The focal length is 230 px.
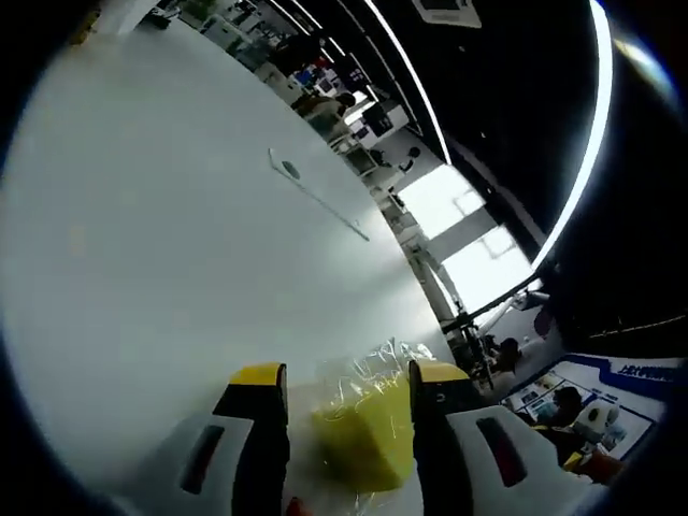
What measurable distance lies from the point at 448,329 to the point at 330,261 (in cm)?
91.4

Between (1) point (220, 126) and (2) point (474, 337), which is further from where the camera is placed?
(2) point (474, 337)

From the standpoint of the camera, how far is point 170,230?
0.338 feet

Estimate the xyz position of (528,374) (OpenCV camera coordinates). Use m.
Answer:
(3.548, 2.298, 2.980)

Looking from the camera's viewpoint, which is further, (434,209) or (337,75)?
(434,209)

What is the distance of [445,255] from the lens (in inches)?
189.86

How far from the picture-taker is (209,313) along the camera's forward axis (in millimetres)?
103

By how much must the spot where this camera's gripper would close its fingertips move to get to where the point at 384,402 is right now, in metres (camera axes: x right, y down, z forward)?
(0.026, 0.043, 0.001)

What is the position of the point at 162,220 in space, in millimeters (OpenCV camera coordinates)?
(-110, -22, 100)

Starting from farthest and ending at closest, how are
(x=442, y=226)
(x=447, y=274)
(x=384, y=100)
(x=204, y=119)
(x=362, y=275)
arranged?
(x=384, y=100) → (x=442, y=226) → (x=447, y=274) → (x=362, y=275) → (x=204, y=119)

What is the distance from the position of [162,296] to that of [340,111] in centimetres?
258.0

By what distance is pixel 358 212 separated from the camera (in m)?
0.591

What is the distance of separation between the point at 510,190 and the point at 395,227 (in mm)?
2560

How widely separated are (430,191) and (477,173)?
1353 millimetres

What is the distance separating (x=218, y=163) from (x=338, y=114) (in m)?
2.432

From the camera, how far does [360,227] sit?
51.2 cm

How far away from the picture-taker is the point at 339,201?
0.480 metres

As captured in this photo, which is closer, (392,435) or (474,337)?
(392,435)

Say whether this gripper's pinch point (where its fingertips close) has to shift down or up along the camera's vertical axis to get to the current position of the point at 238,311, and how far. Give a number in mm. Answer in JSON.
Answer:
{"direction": "up", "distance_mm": 19}

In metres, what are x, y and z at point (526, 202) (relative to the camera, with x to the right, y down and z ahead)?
(3.200, -1.001, 3.088)

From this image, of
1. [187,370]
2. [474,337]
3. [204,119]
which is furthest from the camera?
[474,337]

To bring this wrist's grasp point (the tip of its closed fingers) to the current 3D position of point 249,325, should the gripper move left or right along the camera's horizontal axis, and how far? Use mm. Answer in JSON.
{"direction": "left", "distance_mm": 57}

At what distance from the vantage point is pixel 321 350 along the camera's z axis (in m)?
0.168

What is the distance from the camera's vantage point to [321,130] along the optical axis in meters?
2.221

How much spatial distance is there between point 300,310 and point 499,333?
497.4 cm

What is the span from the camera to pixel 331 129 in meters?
2.236

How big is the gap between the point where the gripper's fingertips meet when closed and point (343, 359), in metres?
0.071
